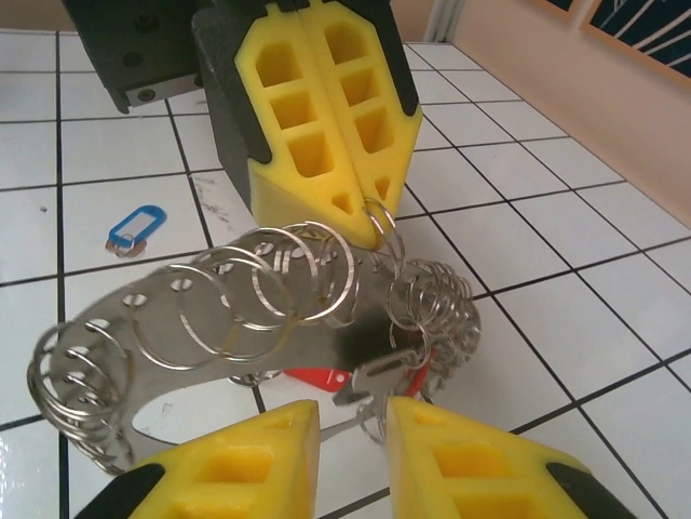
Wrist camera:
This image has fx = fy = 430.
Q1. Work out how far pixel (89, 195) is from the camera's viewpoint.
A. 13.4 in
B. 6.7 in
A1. A.

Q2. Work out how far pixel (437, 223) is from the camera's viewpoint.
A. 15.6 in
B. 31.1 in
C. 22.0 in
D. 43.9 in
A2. A.

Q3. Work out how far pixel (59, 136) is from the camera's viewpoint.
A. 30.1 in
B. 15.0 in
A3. B.

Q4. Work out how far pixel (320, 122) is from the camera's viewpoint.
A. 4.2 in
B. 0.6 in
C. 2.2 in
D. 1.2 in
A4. A.

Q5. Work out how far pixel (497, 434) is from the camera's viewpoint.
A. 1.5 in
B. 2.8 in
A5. B.

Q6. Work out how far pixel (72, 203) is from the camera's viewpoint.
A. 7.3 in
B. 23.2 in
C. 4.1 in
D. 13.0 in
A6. D.

